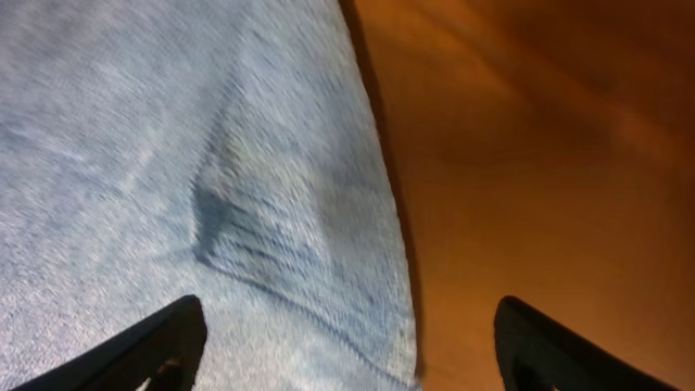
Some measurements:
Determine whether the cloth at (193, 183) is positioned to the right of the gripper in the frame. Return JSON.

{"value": false}

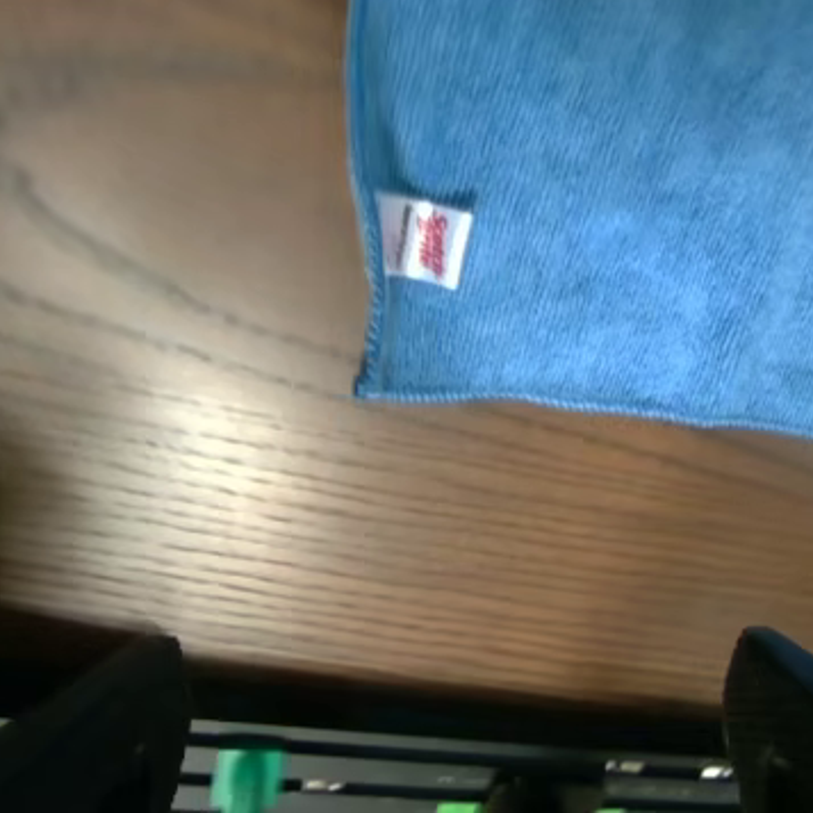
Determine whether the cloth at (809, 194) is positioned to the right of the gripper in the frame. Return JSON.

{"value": true}

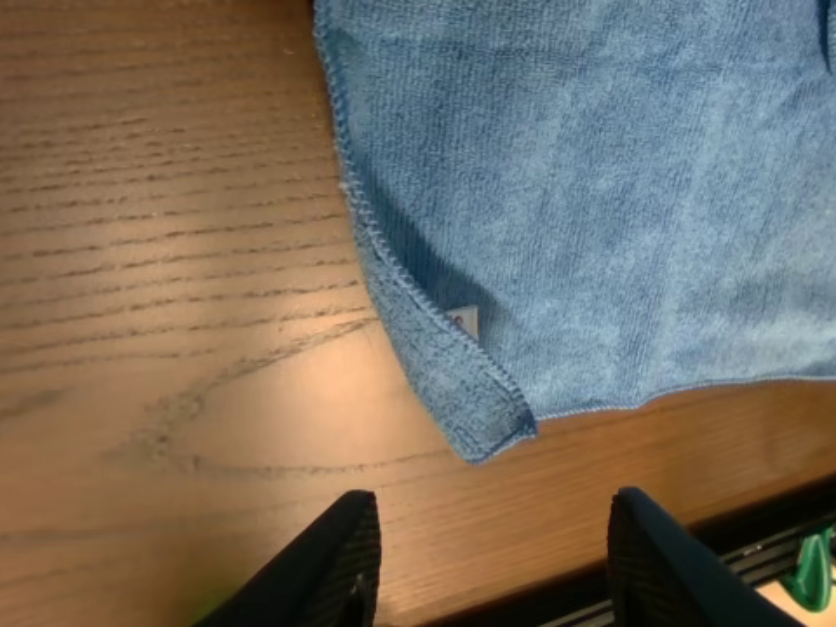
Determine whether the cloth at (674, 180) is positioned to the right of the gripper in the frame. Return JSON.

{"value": true}

